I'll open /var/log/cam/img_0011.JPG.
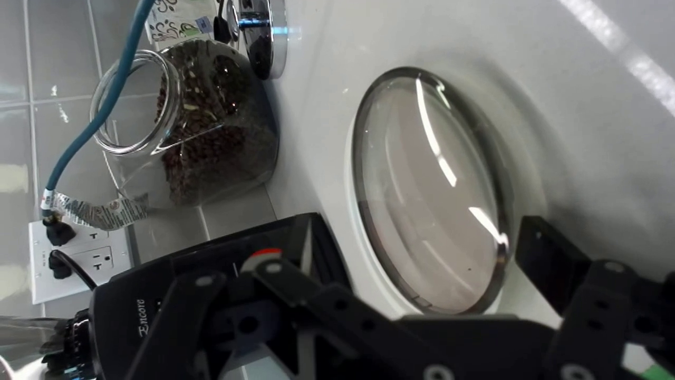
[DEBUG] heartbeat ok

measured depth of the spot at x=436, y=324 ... 9 cm
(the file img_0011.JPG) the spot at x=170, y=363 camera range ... 8 cm
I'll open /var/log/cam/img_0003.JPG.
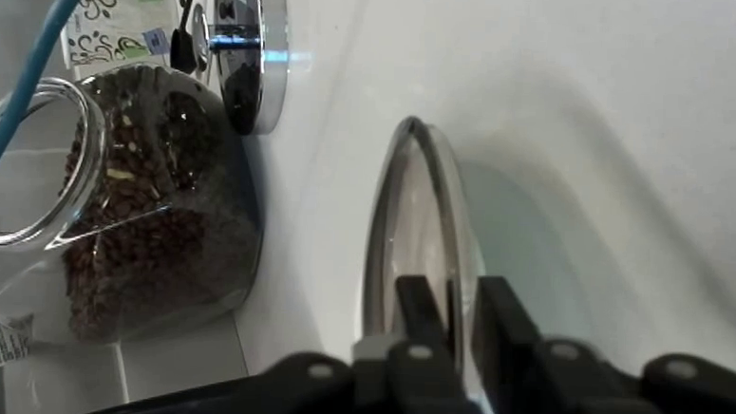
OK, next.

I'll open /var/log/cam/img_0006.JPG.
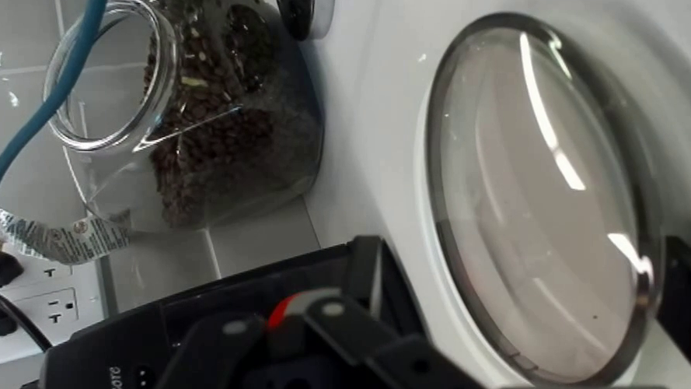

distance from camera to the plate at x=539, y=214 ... 20 cm
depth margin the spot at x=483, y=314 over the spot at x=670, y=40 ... 9 cm
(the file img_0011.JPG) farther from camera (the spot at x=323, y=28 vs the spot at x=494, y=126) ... the spot at x=323, y=28
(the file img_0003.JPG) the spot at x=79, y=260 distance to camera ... 47 cm
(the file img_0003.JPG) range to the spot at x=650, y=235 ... 18 cm
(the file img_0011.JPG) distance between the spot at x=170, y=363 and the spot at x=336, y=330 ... 3 cm
